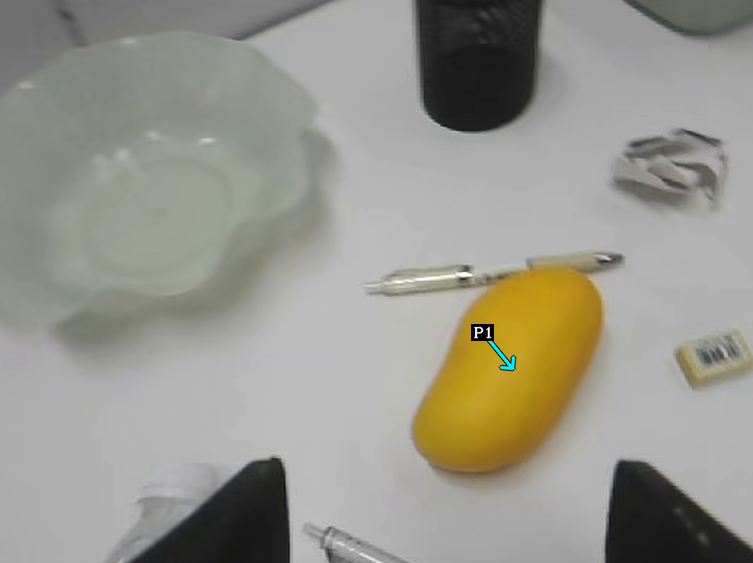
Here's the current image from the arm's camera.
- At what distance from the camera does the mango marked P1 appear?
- 0.323 metres
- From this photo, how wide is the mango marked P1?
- 0.064 metres
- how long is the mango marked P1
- 0.111 metres
